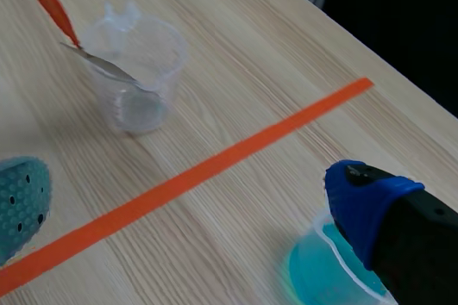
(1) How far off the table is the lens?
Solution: 29.1 centimetres
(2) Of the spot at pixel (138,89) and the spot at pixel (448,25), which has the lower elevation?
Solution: The spot at pixel (448,25)
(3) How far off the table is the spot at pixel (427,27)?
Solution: 2.5 centimetres
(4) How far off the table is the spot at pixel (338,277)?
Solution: 7.9 centimetres
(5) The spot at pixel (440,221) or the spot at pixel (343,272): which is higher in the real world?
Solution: The spot at pixel (440,221)
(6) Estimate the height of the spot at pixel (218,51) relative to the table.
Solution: 0.0 centimetres
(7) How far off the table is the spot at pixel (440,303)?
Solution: 22.7 centimetres
